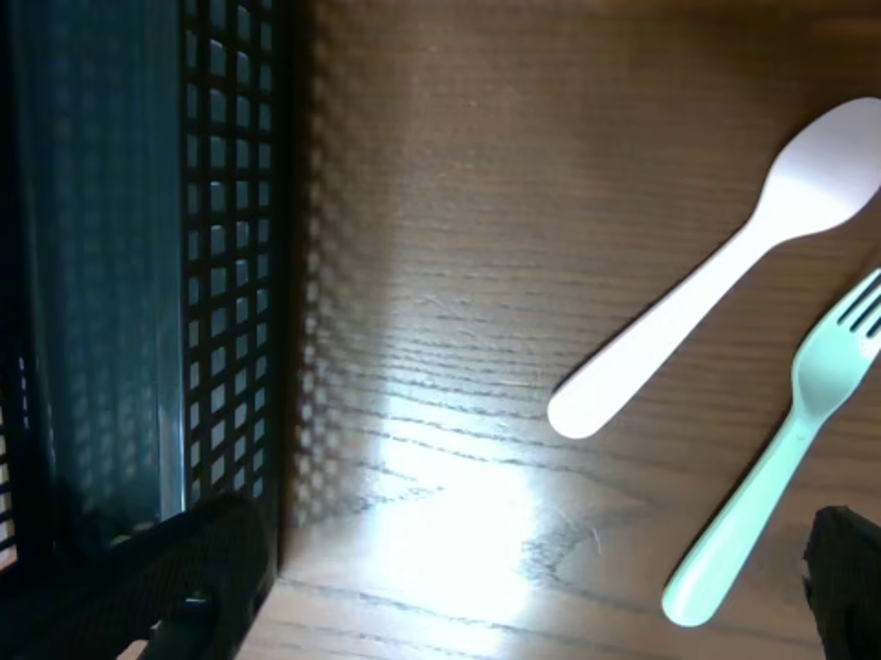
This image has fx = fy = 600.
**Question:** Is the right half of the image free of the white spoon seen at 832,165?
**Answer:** no

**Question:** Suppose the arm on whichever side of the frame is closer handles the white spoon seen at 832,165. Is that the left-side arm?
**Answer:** no

